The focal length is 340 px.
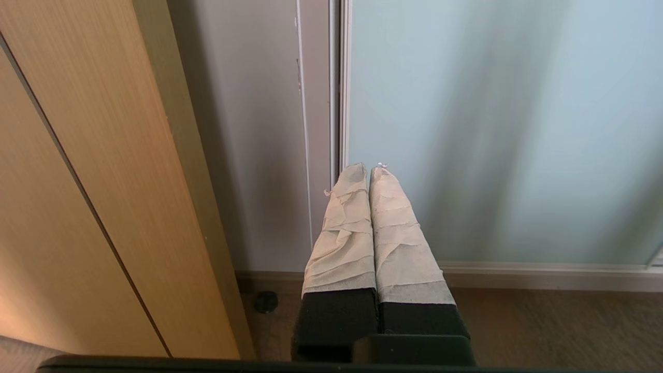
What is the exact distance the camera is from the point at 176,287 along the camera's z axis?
47.7cm

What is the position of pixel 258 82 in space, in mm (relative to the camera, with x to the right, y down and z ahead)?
(-129, -190, 601)

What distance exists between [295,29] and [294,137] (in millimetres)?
193

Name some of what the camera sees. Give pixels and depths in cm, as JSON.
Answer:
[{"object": "tan wooden panel", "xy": [94, 171], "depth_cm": 37.4}]

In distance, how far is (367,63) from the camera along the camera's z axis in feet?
2.014

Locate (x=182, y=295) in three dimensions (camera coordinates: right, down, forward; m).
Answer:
(-0.216, 0.152, 0.487)

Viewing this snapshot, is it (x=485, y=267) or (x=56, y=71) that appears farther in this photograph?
(x=485, y=267)

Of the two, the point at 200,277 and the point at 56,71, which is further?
the point at 200,277

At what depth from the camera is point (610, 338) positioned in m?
0.803

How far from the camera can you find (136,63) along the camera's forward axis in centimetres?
28.1

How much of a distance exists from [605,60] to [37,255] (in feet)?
3.232

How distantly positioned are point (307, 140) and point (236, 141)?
0.139 m

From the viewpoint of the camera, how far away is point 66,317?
608 millimetres

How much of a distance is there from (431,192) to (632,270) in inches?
23.91

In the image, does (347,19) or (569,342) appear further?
(569,342)

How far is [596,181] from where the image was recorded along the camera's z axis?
2.416 feet

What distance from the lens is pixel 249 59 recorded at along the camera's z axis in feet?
1.904

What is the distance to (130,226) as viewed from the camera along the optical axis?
41.9 centimetres
